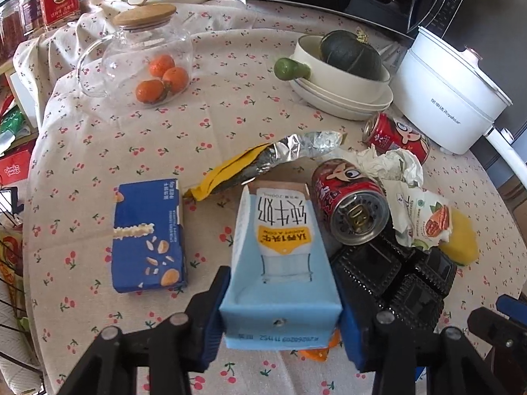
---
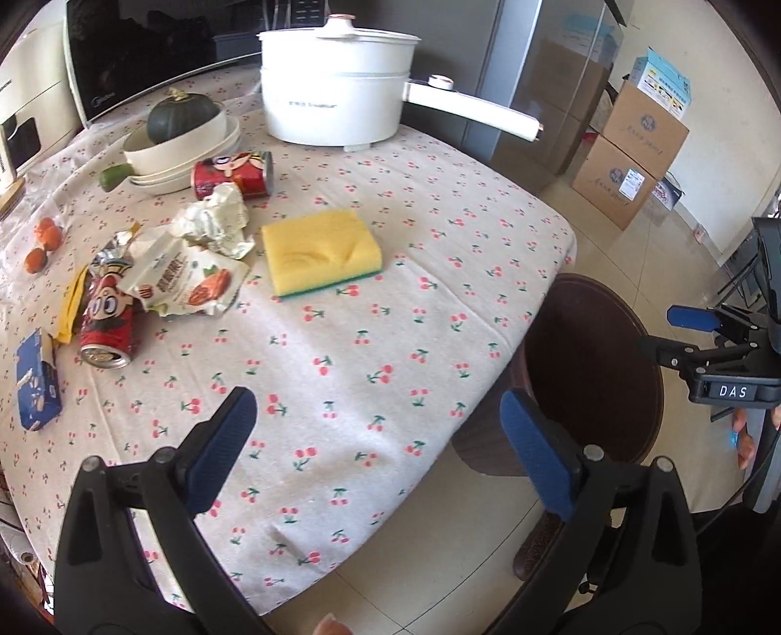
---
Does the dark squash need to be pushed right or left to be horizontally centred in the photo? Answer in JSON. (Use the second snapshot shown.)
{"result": "right"}
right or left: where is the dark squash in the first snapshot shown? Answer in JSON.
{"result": "right"}
